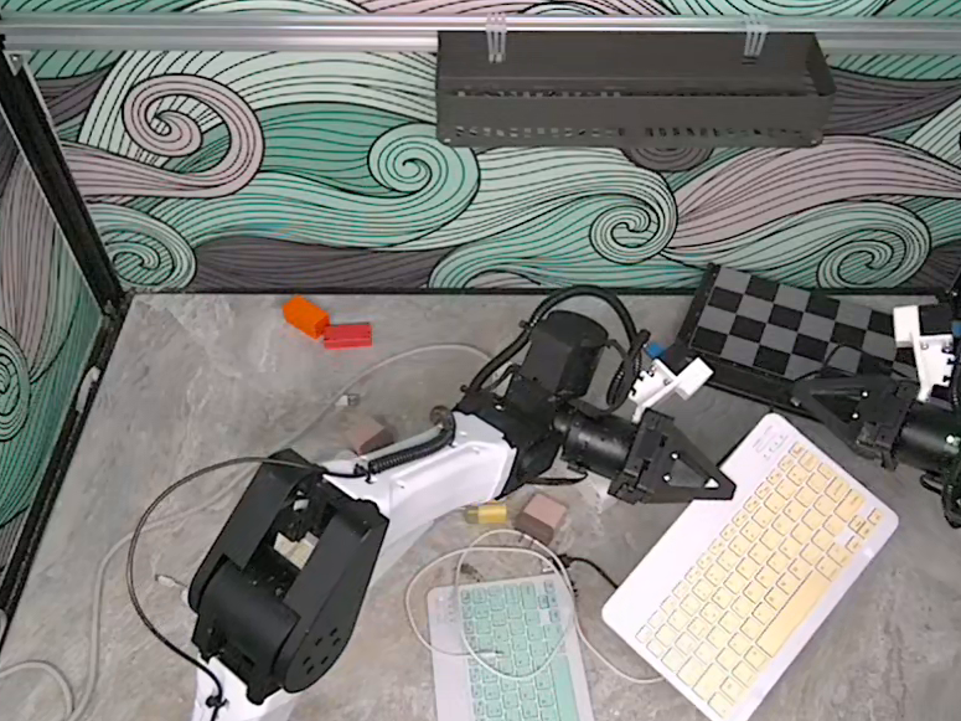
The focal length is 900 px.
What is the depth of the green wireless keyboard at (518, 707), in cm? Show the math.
Actual size ≈ 14.8 cm
Opposite edges: (442, 715), (593, 699)
Apparent size = √((593 − 442)² + (715 − 699)²) = 152 px
Depth = focal length × actual size / apparent size = 900 × 14.8 / 152 = 87.6 cm
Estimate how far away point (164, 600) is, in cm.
95.0
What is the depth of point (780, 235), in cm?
122.1
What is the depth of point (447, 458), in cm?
65.6
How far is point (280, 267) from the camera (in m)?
1.24
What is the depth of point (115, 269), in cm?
125.3
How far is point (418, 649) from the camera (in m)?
0.91
